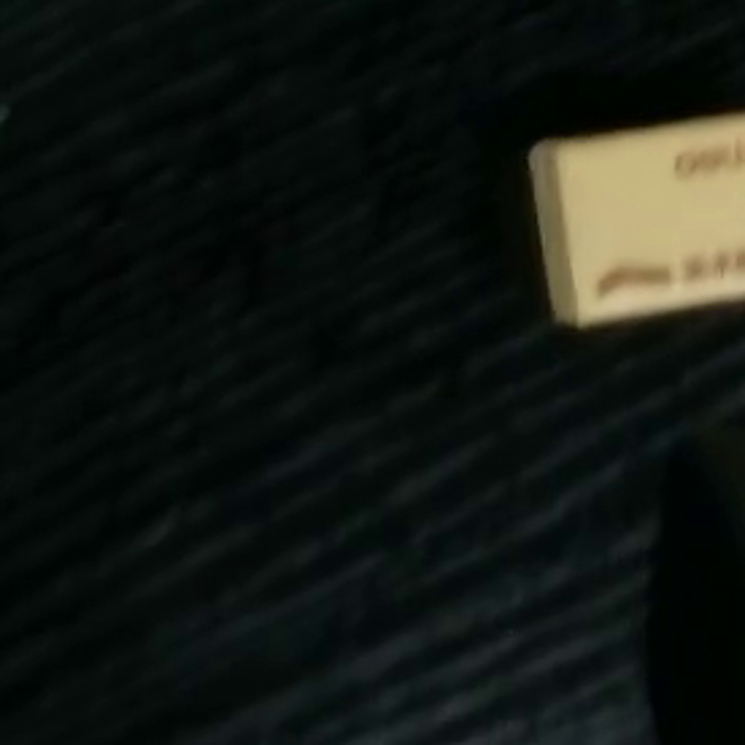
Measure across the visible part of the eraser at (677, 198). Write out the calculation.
Real size ≈ 2.3 cm
Edges: (666, 124), (694, 308)
Size in pixels = √((694 − 666)² + (308 − 124)²) = 186 px
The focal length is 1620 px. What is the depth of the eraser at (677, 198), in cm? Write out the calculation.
Distance from the camera = focal length × real size ÷ size in pixels = 1620 × 2.3 ÷ 186 = 20.0 cm
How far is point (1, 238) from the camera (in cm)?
20.7
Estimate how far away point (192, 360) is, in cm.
20.8
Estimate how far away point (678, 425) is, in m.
0.212
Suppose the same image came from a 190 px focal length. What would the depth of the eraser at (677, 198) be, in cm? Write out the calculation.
Distance from the camera = focal length × real size ÷ size in pixels = 190 × 2.3 ÷ 186 = 2.3 cm
